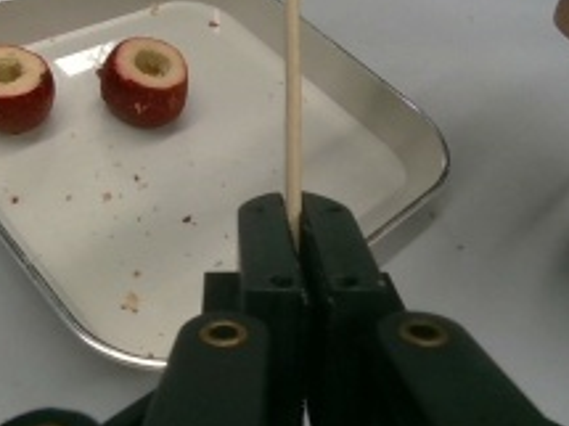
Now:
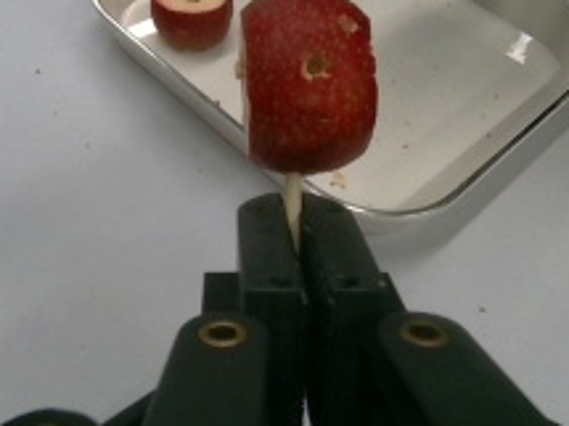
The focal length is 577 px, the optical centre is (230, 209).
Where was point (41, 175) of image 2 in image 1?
out of view
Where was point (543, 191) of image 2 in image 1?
hidden
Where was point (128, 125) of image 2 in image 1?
out of view
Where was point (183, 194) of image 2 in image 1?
out of view
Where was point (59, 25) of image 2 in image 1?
out of view
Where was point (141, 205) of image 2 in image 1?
out of view
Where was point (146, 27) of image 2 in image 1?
out of view
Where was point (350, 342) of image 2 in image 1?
on the gripper
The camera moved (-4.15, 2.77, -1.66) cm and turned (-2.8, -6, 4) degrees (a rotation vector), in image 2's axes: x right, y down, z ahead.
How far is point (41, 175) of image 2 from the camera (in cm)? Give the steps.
Same point in image 1: out of view, so can't triangulate
Depth ~ 17.3 cm
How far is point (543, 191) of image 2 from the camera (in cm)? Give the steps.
Same point in image 1: hidden, so can't triangulate
Depth ~ 18.6 cm
